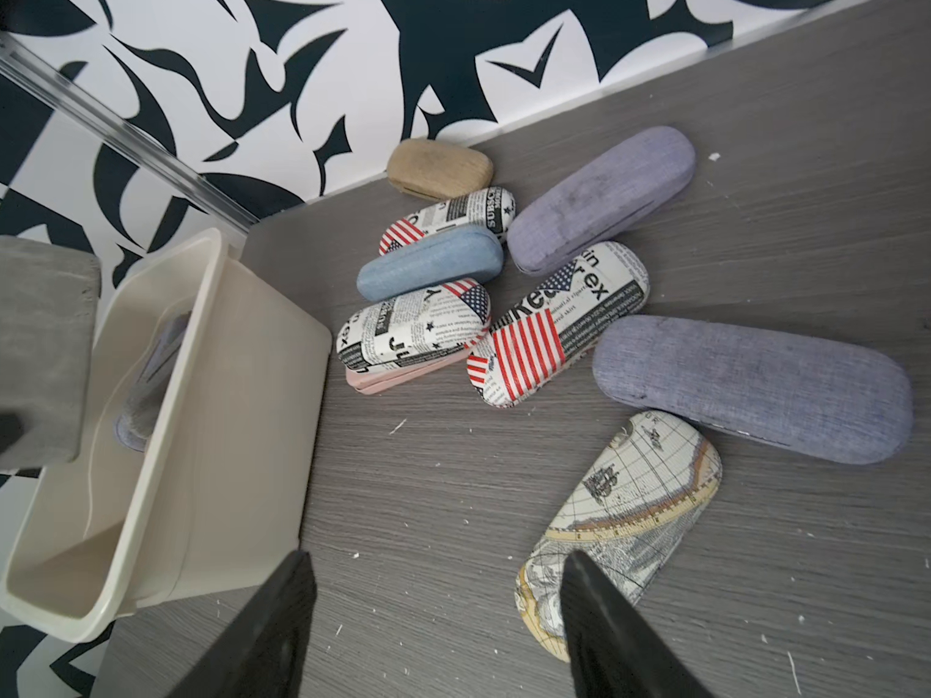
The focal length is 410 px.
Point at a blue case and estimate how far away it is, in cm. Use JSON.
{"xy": [458, 253], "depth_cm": 37.8}
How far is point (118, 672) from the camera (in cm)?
51.4
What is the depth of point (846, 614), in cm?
21.3
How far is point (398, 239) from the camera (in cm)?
45.6
